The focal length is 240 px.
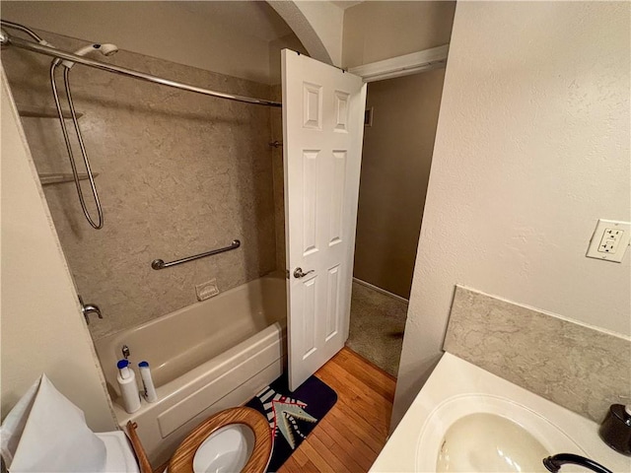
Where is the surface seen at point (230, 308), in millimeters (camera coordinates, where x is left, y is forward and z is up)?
(736, 2111, -626)

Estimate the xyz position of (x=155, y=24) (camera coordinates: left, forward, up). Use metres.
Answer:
(0.92, 1.40, 1.21)

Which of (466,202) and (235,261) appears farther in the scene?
(235,261)

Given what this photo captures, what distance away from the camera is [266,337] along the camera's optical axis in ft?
5.18

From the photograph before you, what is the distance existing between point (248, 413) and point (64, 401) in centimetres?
78

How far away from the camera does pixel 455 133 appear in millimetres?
893

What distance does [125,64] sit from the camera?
1.35 meters

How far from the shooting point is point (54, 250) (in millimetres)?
704

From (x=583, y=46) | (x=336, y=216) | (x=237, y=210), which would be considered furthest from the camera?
(x=237, y=210)

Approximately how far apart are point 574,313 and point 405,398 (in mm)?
875

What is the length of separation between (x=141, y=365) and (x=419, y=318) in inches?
50.4

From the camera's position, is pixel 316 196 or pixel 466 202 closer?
pixel 466 202

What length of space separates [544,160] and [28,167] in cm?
146

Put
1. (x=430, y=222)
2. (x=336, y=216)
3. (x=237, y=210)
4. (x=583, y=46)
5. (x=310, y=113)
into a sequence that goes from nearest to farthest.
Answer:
(x=583, y=46) → (x=430, y=222) → (x=310, y=113) → (x=336, y=216) → (x=237, y=210)

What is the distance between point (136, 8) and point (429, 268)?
6.63 ft

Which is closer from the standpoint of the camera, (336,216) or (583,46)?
(583,46)

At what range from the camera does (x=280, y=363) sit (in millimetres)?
1732

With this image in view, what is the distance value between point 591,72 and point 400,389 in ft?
4.79

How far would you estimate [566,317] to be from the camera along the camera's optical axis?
2.66ft

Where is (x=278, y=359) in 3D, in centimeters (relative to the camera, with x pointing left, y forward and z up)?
(26, 170, -85)

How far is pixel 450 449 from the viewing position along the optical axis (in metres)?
0.79

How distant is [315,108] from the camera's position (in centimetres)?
125

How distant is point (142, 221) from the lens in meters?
1.56
